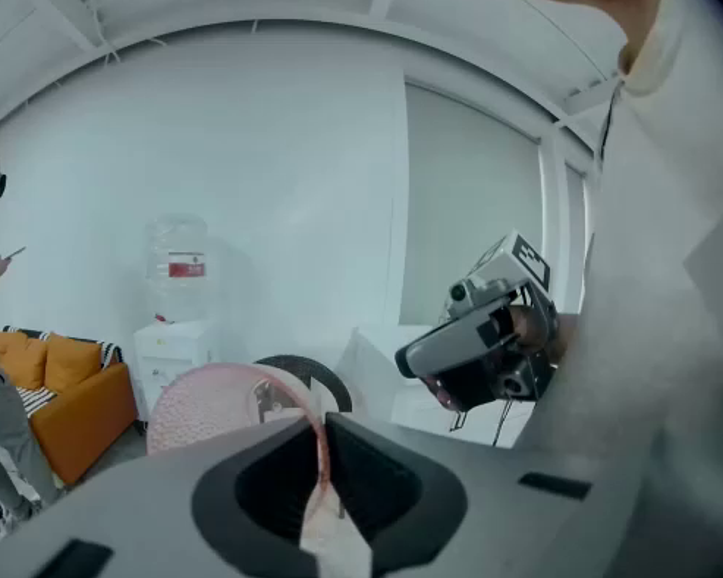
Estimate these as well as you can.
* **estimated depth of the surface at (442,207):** 145 centimetres
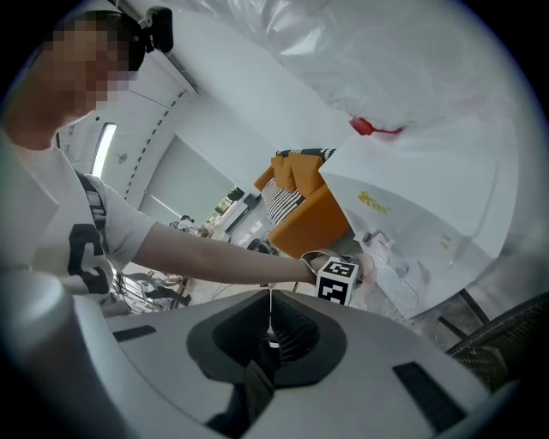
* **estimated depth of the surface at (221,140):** 222 centimetres
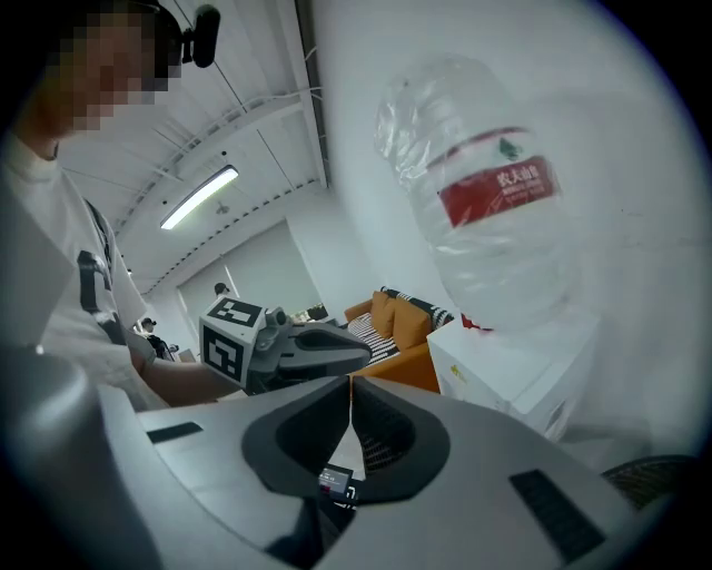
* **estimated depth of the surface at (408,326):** 100 centimetres
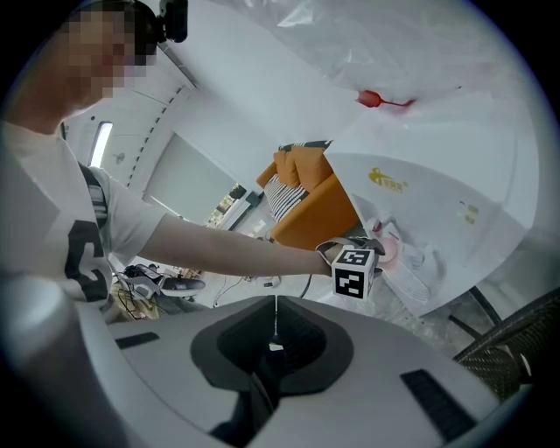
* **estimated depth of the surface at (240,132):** 212 centimetres
